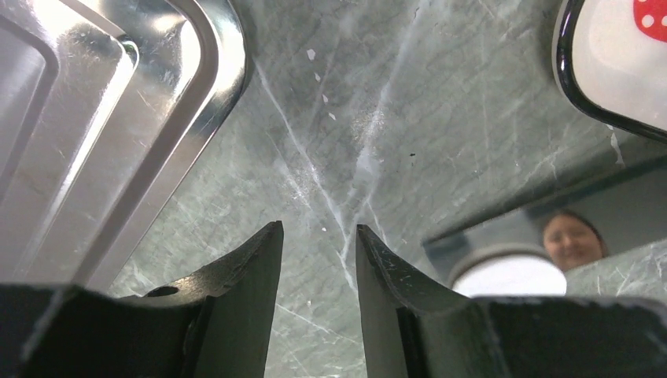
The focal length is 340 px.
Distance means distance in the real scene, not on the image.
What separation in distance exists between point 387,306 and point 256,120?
118mm

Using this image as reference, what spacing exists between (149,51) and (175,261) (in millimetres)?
118

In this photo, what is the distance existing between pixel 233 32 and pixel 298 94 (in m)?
0.037

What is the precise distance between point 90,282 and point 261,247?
155mm

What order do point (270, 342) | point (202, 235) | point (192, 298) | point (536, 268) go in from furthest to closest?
point (270, 342)
point (536, 268)
point (202, 235)
point (192, 298)

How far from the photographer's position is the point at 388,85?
0.156 m

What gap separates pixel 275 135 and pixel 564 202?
0.560 feet

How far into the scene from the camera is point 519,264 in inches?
8.67

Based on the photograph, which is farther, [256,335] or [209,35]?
[209,35]

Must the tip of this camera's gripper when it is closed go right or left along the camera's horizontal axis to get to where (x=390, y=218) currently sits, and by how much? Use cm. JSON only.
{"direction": "right", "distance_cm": 4.0}

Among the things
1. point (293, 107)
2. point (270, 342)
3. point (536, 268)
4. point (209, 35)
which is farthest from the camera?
point (270, 342)

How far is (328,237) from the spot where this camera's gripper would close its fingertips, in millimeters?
52

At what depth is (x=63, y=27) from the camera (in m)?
0.132

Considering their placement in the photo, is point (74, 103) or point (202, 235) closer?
point (74, 103)

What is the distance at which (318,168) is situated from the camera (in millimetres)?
176

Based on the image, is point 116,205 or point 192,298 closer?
point 192,298

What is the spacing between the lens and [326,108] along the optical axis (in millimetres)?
160

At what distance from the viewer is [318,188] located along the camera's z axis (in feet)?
0.597

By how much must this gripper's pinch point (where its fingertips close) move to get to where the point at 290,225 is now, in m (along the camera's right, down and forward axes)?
(-0.018, 0.002, 0.044)

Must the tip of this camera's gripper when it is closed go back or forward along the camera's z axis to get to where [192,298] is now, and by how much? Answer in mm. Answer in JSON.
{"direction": "back", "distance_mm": 81}

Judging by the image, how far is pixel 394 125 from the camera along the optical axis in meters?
0.167

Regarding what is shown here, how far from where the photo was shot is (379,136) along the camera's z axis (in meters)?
0.169

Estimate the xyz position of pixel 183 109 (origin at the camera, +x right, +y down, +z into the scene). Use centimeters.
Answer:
(-6.7, -3.7, 15.3)

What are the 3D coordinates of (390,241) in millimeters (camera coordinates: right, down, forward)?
(35, 30, 206)

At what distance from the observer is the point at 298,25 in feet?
0.460

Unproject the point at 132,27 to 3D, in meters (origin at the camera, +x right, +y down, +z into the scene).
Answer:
(-0.080, -0.065, 0.134)

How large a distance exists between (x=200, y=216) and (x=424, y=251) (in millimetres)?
135
